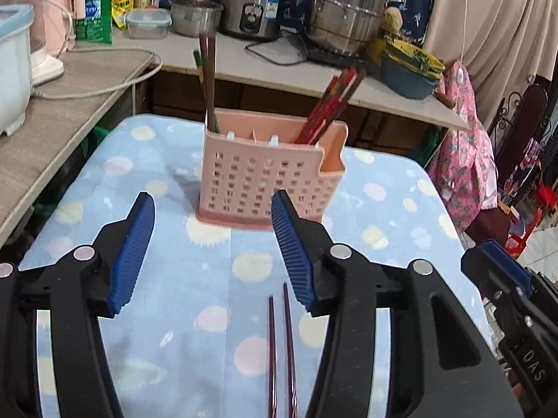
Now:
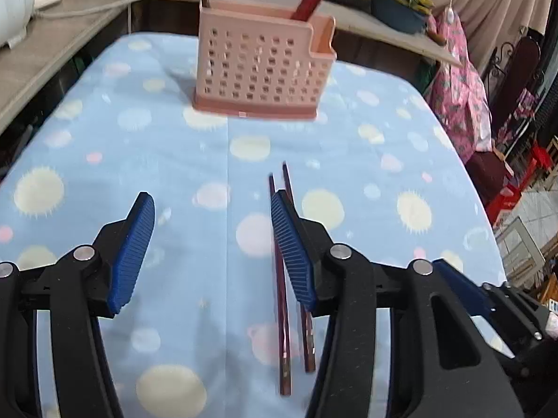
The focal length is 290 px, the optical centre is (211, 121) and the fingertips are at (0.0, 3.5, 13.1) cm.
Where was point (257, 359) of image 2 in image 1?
out of view
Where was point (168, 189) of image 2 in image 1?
[170, 311]
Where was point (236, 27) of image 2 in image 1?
[243, 151]
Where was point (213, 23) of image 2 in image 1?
[218, 147]
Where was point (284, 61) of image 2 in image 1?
[291, 182]
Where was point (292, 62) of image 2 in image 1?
[300, 182]
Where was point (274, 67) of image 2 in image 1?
[281, 187]
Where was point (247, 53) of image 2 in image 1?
[253, 175]
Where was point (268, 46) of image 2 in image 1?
[276, 169]
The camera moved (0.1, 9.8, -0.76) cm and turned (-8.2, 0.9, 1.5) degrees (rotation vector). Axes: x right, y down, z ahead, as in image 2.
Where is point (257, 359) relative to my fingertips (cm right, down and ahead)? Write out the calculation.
Match in image 1: out of view, so can't triangulate
Depth: about 17.3 cm
Right of the camera: about 3.7 cm
Down from the camera: about 19.4 cm
From the fingertips = (right, down, depth) - fingertips = (3.7, 19.4, 17.3) - (0.0, 3.5, 13.1) = (3.7, 15.9, 4.2) cm
Between the fingers? no
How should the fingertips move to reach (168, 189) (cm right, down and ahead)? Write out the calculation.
Match in image 1: (170, 311)
Lens distortion: too large to triangulate
Depth: about 30.0 cm
Right of the camera: about -4.6 cm
Down from the camera: about 7.3 cm
From the fingertips = (right, down, depth) - fingertips = (-4.6, 7.3, 30.0) - (0.0, 3.5, 13.1) = (-4.6, 3.8, 16.9) cm
Between the fingers? no
